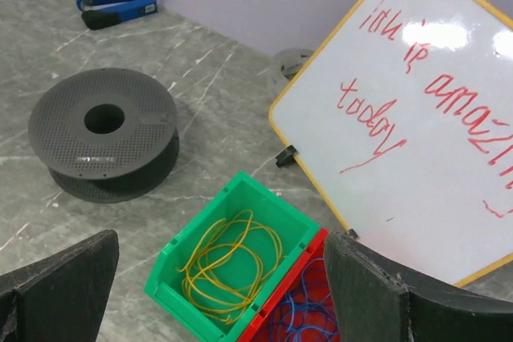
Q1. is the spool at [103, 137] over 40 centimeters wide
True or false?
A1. False.

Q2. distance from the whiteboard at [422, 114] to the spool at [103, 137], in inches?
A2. Roughly 15.8 inches.

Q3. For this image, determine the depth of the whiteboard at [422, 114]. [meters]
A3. Roughly 0.414 meters.

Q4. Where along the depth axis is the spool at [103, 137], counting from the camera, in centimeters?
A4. Roughly 47.6 centimeters.

